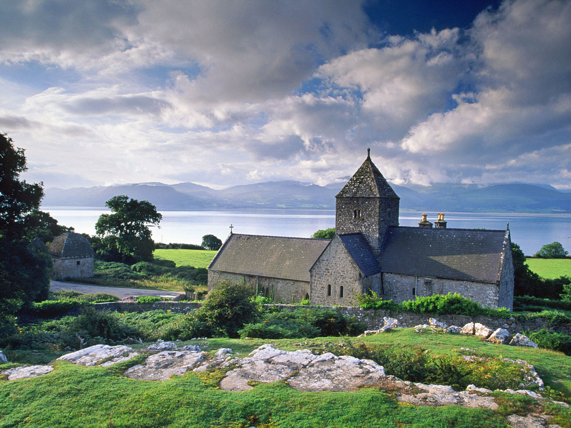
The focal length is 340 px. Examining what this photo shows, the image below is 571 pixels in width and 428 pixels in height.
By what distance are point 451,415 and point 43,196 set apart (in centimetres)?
1961

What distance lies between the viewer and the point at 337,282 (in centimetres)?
2444

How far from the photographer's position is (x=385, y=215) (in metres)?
27.6

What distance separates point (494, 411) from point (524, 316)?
1289cm

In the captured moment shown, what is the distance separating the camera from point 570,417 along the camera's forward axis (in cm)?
619

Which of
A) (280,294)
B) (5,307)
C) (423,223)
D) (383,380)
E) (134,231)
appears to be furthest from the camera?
(134,231)

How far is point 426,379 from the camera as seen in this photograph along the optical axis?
8.15 meters

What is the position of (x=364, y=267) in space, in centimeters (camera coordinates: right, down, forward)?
(560, 385, 2422)

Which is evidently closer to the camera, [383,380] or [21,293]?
[383,380]

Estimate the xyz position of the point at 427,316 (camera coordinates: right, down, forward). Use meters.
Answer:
(7.50, 5.41, 18.00)

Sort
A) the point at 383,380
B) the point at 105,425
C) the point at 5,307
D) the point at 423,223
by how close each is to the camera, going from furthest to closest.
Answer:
the point at 423,223 > the point at 5,307 > the point at 383,380 > the point at 105,425

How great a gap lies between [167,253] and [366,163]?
157 feet

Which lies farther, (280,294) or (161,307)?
(280,294)

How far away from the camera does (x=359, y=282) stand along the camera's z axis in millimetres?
23663

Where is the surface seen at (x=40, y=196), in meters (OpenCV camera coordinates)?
(-12.42, -0.90, 16.85)

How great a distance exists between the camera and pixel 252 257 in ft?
101

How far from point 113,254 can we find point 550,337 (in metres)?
57.7

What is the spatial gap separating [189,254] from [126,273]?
1848 centimetres

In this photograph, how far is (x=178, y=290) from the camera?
36.7 metres

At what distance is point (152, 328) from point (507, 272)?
23449 mm

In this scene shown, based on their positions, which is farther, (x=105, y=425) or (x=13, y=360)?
(x=13, y=360)

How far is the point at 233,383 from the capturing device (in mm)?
7782

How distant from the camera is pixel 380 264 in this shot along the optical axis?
2601 cm
